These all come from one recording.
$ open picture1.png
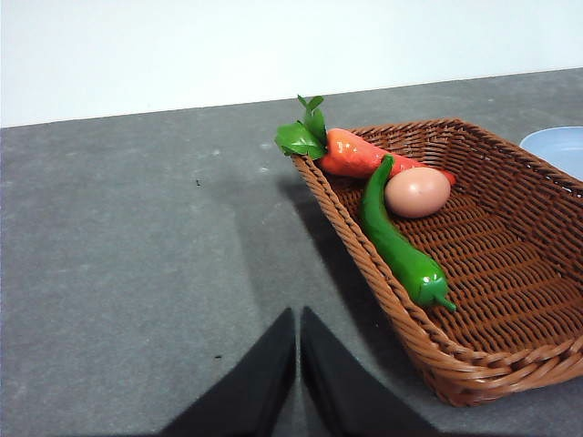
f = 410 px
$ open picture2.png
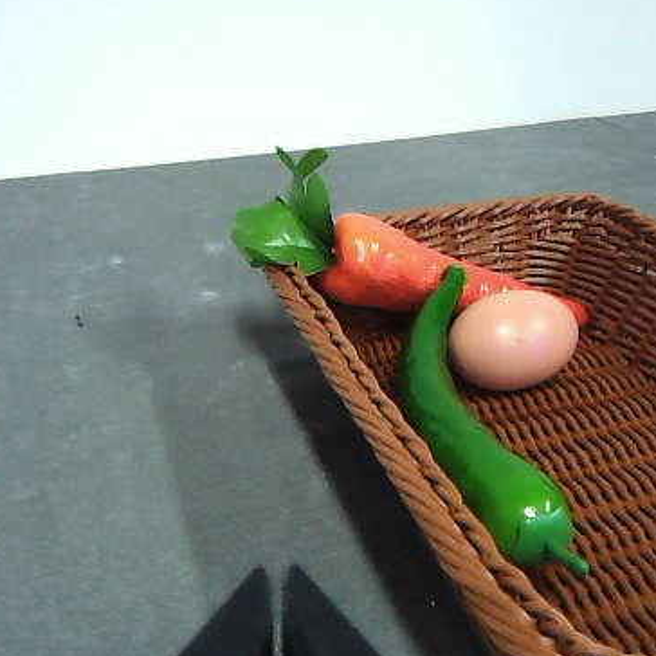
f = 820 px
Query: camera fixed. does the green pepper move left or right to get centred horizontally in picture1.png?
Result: left
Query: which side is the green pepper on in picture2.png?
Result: right
